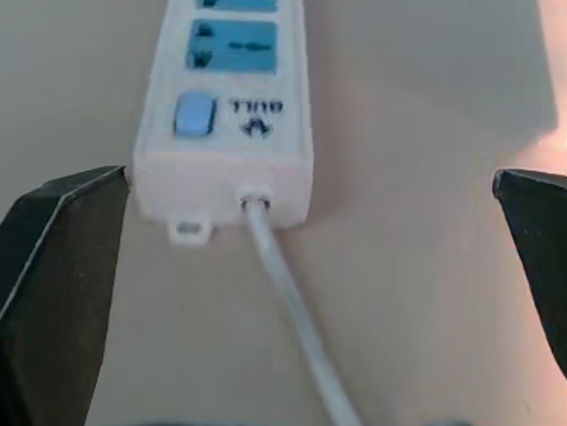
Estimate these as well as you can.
- the pale blue switch at (193, 105) z-depth (inches): 7
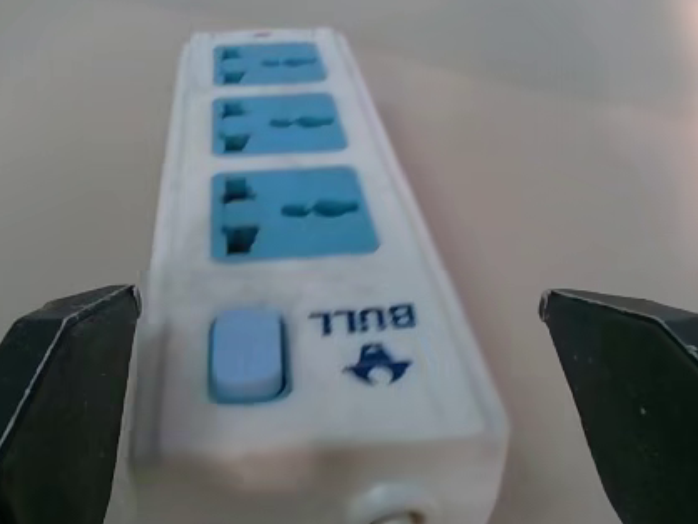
- the pale blue switch at (247, 339) z-depth (inches): 4
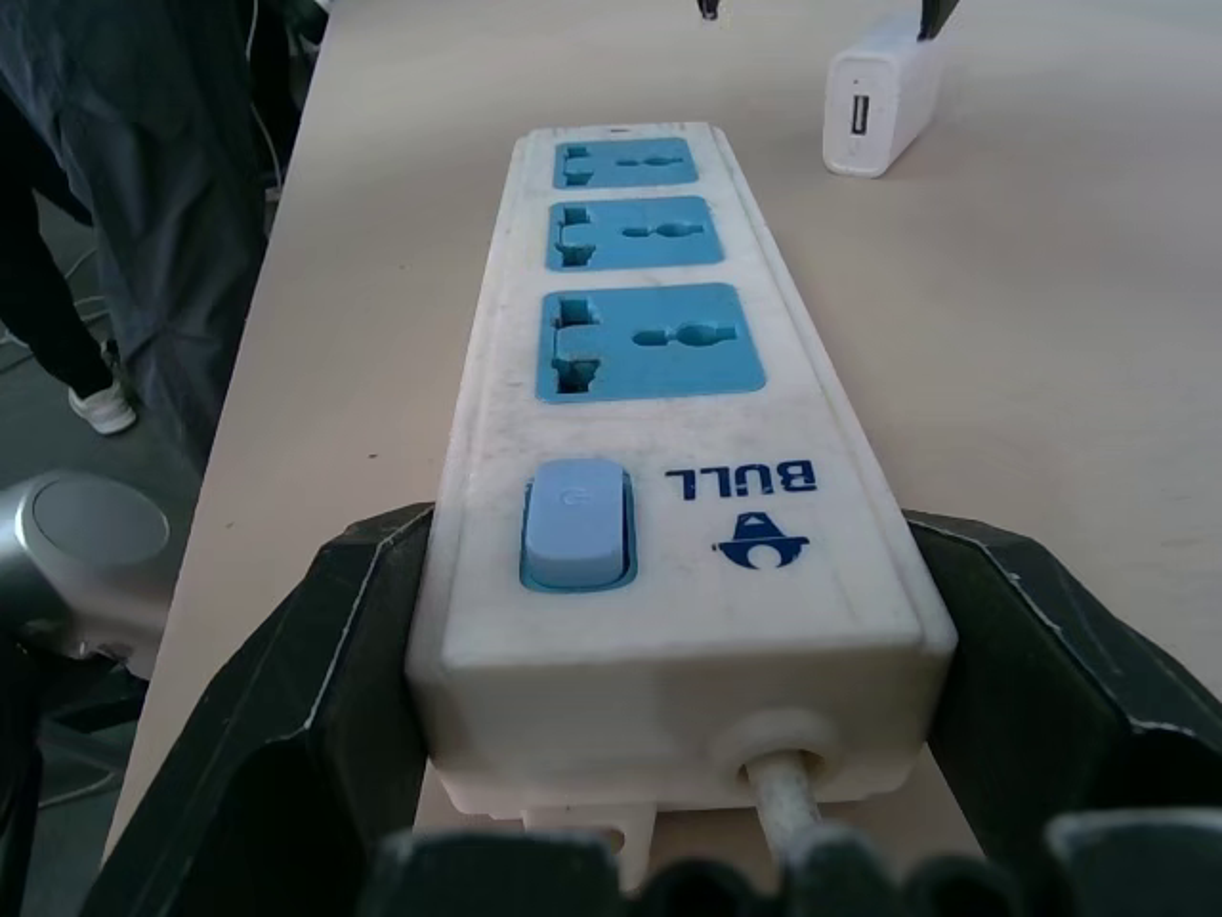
- the pale blue switch at (575, 543) z-depth (inches): 3
